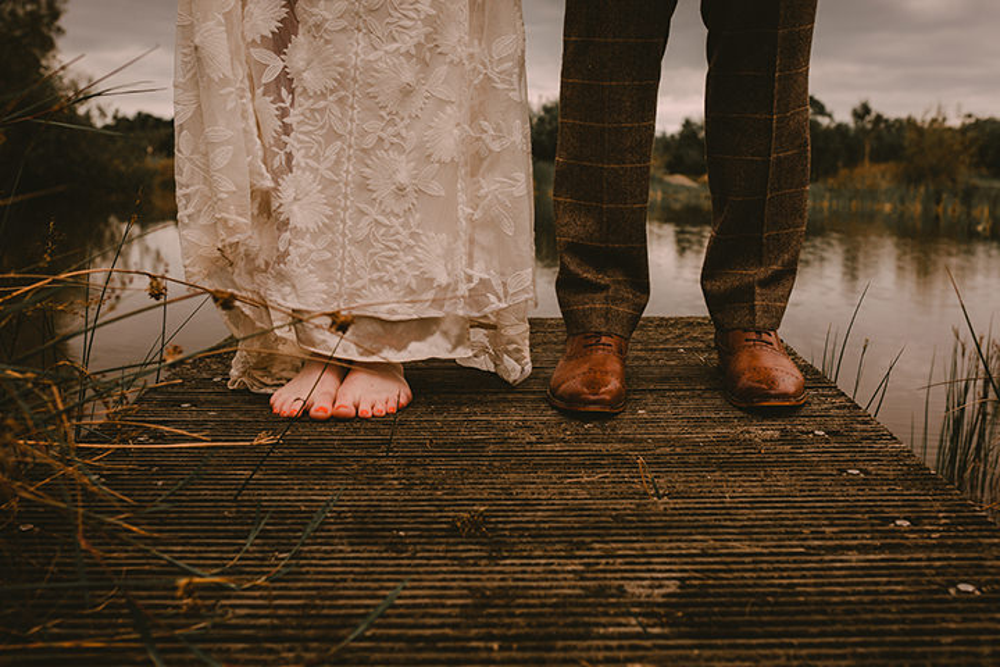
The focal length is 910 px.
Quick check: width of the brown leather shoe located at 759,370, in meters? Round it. About 0.11 meters
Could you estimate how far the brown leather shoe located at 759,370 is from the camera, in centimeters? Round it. About 126 centimeters
